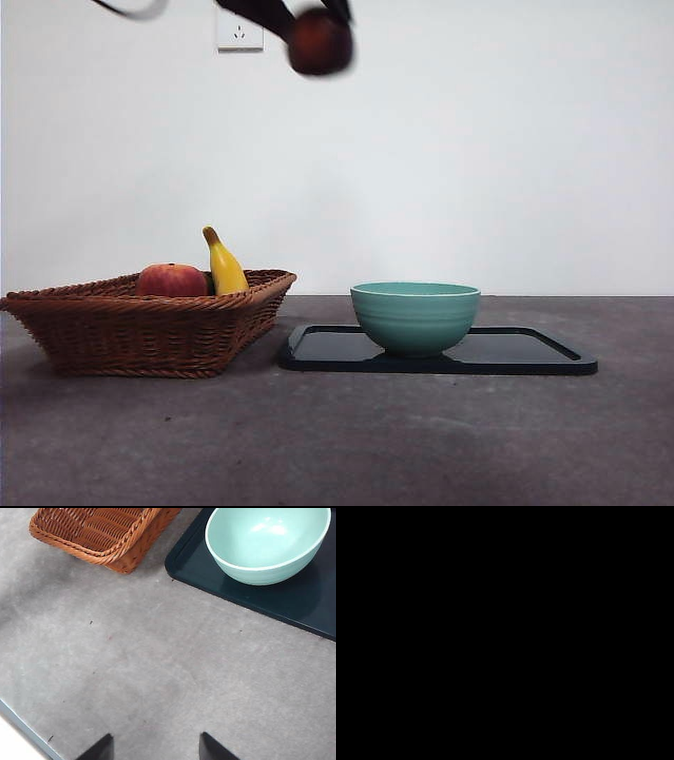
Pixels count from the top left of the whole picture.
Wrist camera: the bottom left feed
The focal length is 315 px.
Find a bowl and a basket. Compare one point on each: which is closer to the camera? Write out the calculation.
Bowl: at (268, 539), depth ~ 37.3 cm
Basket: at (104, 529), depth ~ 48.4 cm
Comparison: 37.3 < 48.4
Closer: bowl
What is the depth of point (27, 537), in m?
0.561
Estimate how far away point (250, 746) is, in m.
0.293
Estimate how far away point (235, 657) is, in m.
0.335
